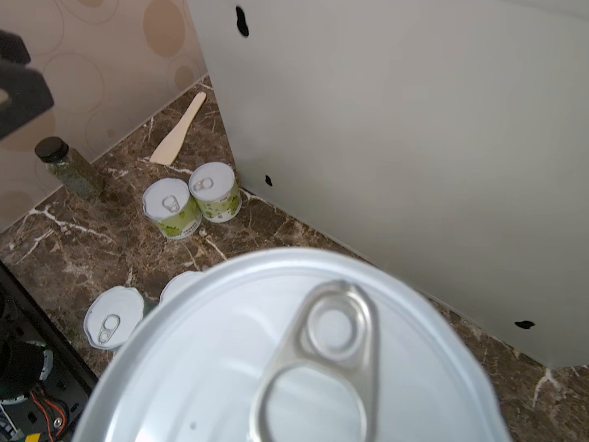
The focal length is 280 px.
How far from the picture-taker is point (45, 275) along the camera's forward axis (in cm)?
45.0

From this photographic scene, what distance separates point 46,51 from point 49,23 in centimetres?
4.2

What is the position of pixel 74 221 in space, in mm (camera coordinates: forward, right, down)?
(498, -395, 1)

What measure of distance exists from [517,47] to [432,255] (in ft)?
0.730

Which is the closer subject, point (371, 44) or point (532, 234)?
point (371, 44)

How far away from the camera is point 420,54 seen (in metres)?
0.188

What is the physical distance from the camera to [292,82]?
0.887 feet

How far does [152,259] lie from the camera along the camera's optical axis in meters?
0.456

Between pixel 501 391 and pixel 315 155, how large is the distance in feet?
1.202

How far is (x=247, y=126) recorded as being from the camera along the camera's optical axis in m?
0.368

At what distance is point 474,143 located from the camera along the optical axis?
209mm

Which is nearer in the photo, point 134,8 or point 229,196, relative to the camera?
point 229,196

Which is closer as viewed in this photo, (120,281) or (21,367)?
(21,367)

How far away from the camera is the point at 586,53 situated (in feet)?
0.468

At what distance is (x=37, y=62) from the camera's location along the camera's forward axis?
0.478 m

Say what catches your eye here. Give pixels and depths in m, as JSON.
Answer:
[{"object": "dark-capped jar", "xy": [71, 171], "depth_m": 0.463}, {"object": "green can", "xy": [173, 207], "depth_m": 0.430}]

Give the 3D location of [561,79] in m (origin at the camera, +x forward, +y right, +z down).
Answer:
(0.156, 0.152, -0.075)

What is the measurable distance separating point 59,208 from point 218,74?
1.361 feet
